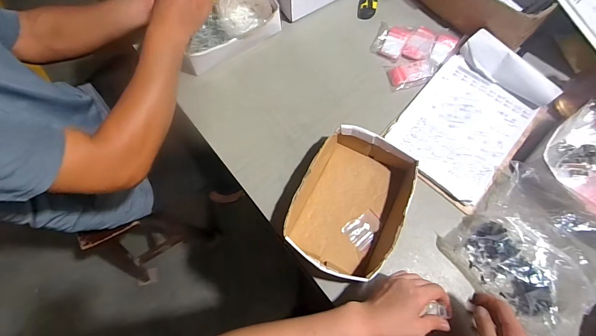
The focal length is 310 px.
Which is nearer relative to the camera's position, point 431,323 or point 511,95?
point 431,323

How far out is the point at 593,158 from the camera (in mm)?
581

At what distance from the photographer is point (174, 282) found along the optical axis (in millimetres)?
1339

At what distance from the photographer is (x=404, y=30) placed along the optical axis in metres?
0.723

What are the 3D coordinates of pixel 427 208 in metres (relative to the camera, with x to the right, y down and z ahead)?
(0.247, 0.077, 0.592)

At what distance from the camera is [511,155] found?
0.623m

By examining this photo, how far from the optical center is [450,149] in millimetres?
628

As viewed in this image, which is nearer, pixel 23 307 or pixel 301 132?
pixel 301 132

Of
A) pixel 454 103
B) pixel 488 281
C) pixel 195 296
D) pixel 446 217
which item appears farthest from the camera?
pixel 195 296

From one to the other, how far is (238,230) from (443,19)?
3.607 feet

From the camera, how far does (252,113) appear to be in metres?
0.681

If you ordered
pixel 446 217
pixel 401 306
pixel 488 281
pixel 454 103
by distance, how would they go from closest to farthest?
pixel 401 306 → pixel 488 281 → pixel 446 217 → pixel 454 103

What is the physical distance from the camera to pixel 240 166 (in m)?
0.624

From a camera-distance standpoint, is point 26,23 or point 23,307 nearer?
point 26,23

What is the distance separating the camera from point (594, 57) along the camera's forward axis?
0.606 metres

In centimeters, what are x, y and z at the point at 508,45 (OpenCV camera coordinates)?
(46.3, -26.7, 67.7)

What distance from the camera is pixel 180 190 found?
1.349m

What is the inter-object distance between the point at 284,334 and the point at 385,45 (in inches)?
24.43

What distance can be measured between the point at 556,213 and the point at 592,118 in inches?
10.43

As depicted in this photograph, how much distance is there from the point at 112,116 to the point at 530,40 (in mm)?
998

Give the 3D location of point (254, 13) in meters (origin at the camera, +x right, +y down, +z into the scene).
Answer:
(-0.098, -0.353, 0.723)

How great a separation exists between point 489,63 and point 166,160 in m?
1.180

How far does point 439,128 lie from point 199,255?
43.73 inches
